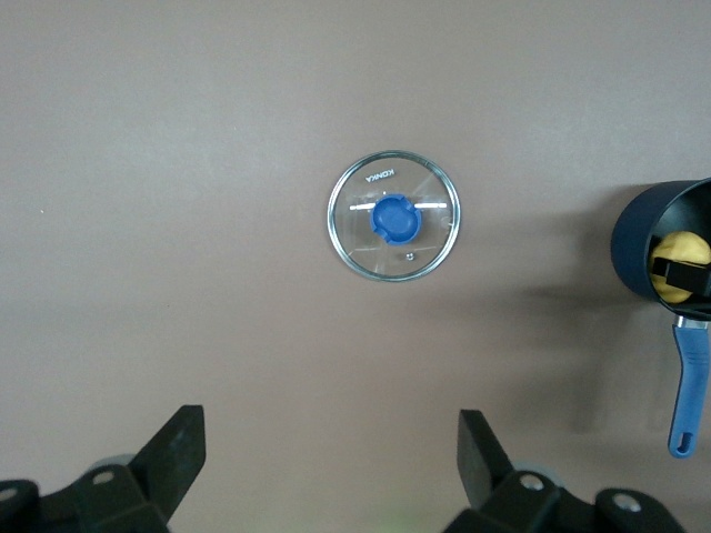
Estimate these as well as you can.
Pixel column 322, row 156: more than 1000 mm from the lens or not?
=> no
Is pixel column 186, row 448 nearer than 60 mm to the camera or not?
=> no
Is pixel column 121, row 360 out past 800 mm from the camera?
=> no
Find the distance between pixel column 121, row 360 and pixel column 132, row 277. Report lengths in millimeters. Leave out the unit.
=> 125
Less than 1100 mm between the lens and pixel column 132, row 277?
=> yes
